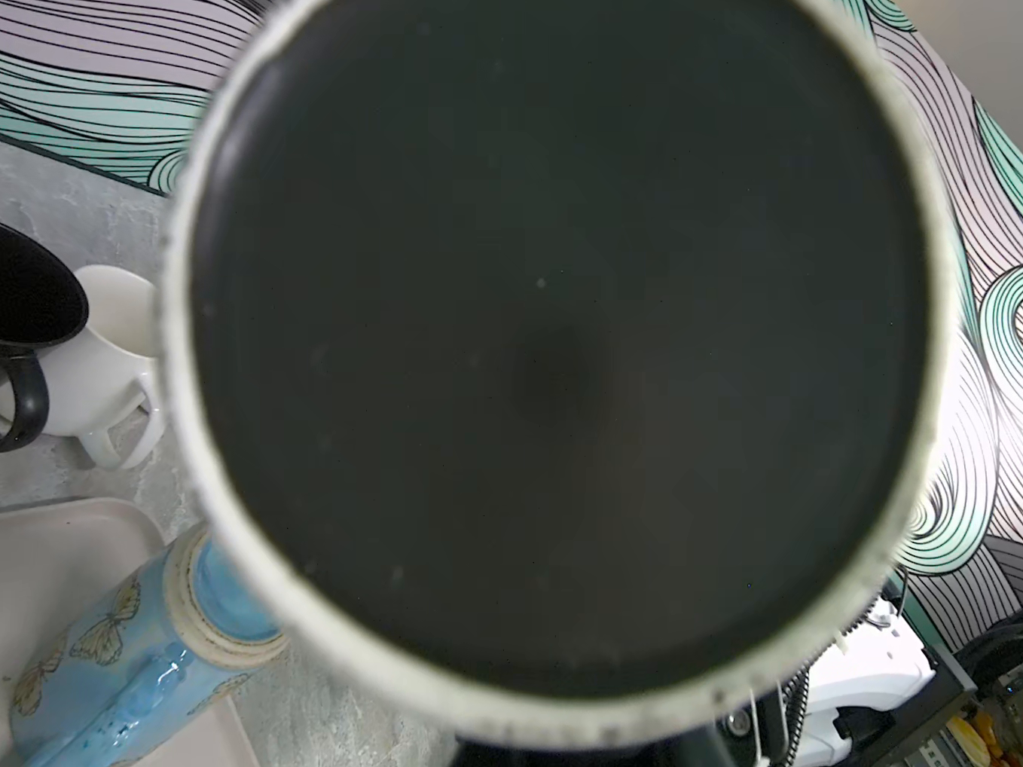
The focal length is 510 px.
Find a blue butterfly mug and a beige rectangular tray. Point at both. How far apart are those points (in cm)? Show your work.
Blue butterfly mug: at (178, 636), depth ≈ 25.2 cm
Beige rectangular tray: at (47, 554), depth ≈ 31.6 cm
Gap in the image plane ≈ 13.4 cm
Depth gap = 31.6 - 25.2 = 6.4 cm
Straight-line distance = √(gap in the image plane² + depth gap²) = √(13.4² + 6.4²) = 14.8 cm
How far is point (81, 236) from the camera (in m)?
0.48
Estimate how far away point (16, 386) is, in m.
0.28
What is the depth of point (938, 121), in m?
0.72
